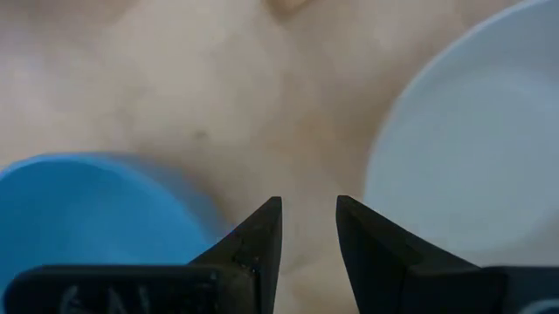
How far must I translate sideways so my jaws align with the blue bowl at pixel [87, 218]?
(A) left: 151 mm (B) right: 151 mm
A
How far is the blue bowl at pixel [87, 218] in front of your fingers, counting only the direction they point?
(A) 25 mm (B) 44 mm (C) 14 mm (D) 80 mm
D
vertical gripper-frame offset to the blue bowl at pixel [87, 218]?
(A) up: 57 mm (B) down: 57 mm
B
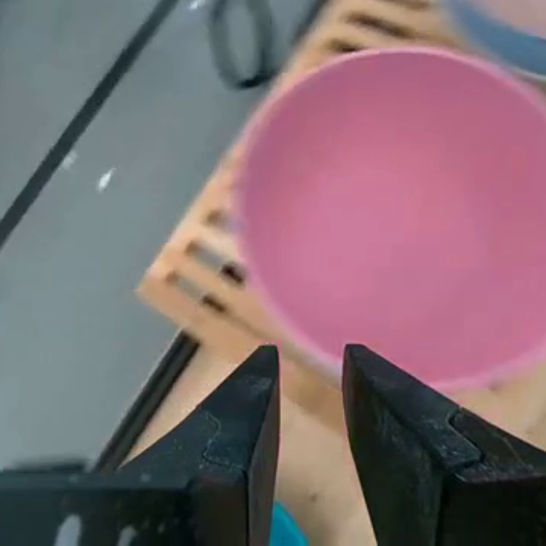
How far must I translate sideways so my jaws align with the pink bowl at pixel [422, 213]?
(A) left: 61 mm (B) right: 61 mm
B
How far is the pink bowl at pixel [422, 213] in front of your fingers, counting only the direction they point?
(A) 66 mm (B) 137 mm
B
vertical gripper-frame offset to the pink bowl at pixel [422, 213]?
Up: 4 mm.
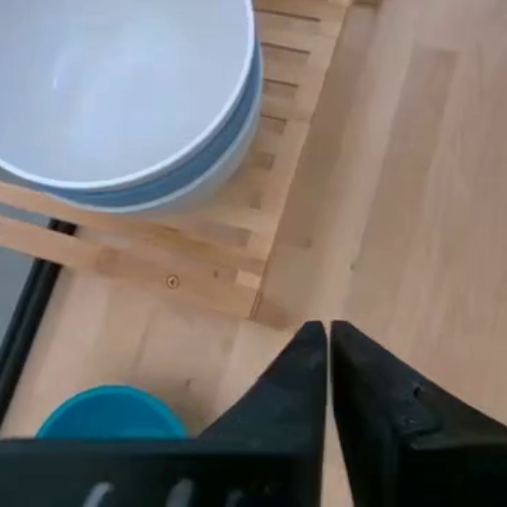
How far must I translate sideways so my jaws align with the teal bowl at pixel [110, 414]?
(A) right: 176 mm (B) left: 176 mm
B
How far is the teal bowl at pixel [110, 414] in front of your fingers, counting only the direction they point?
(A) 241 mm (B) 114 mm
A
vertical gripper-frame offset to the teal bowl at pixel [110, 414]?
(A) up: 219 mm (B) down: 219 mm
B
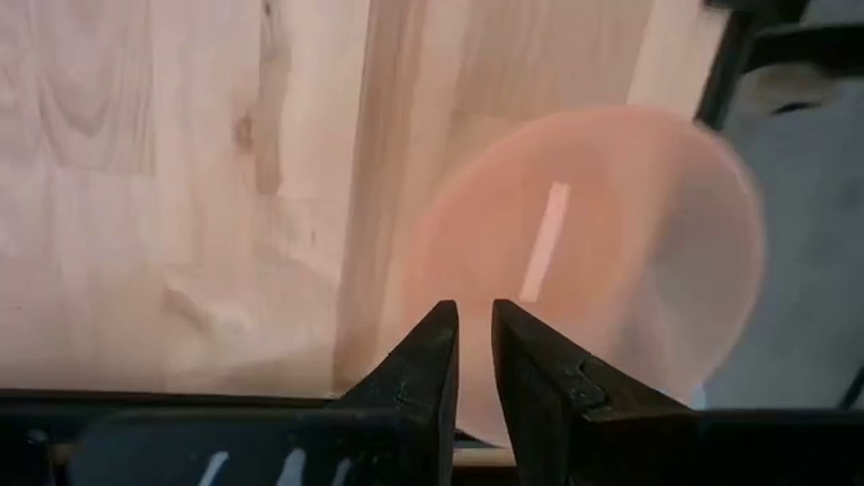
How far must I translate sideways so my jaws align with the peach bowl at pixel [594, 257]?
(A) right: 86 mm (B) left: 86 mm
A
How far is the peach bowl at pixel [594, 257] in front of your fingers, counting only the direction they point?
(A) 152 mm (B) 273 mm (C) 491 mm (D) 882 mm
A
